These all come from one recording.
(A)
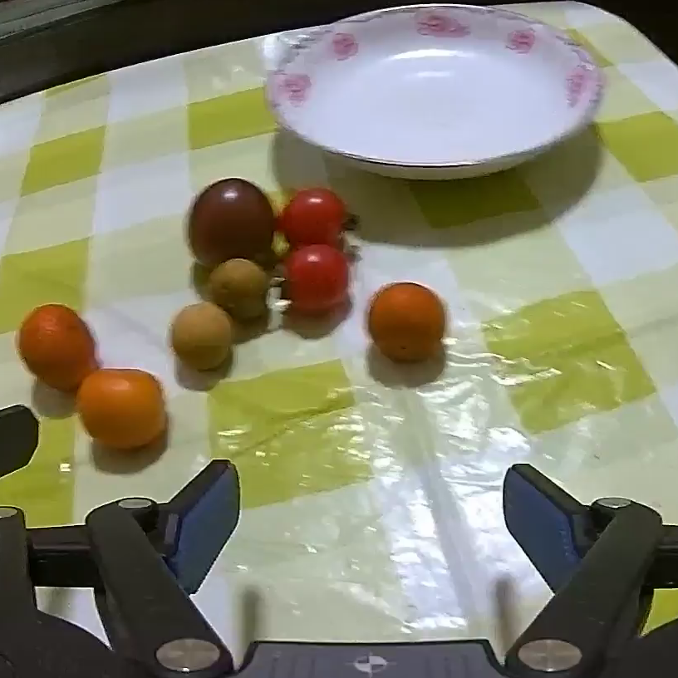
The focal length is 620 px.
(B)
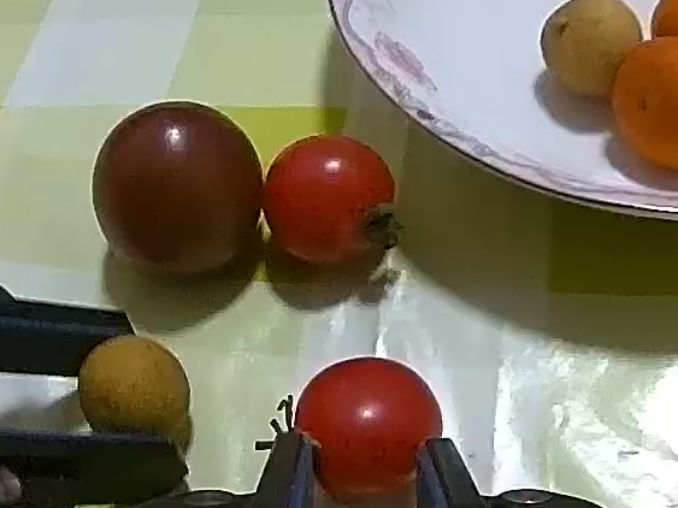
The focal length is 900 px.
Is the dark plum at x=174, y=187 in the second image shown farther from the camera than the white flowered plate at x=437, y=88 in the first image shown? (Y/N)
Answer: N
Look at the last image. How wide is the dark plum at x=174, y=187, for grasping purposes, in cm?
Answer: 4.1 centimeters
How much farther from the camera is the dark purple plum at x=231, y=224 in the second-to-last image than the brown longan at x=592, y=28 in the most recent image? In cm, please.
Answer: 4.7 centimeters
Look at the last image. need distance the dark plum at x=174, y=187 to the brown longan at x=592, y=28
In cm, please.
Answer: 10.4 centimeters
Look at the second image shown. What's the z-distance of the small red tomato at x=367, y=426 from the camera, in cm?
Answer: 15.3 centimeters
